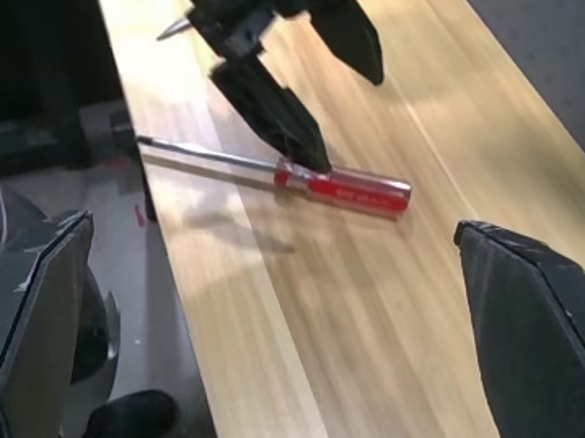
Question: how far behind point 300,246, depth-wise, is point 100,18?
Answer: 68.7 centimetres.

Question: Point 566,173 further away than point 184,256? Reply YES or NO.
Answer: YES.

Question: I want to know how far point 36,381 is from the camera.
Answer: 9.1 centimetres.

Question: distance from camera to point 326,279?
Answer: 38.6 centimetres.

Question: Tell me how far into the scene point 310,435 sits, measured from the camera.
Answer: 33.6 centimetres.

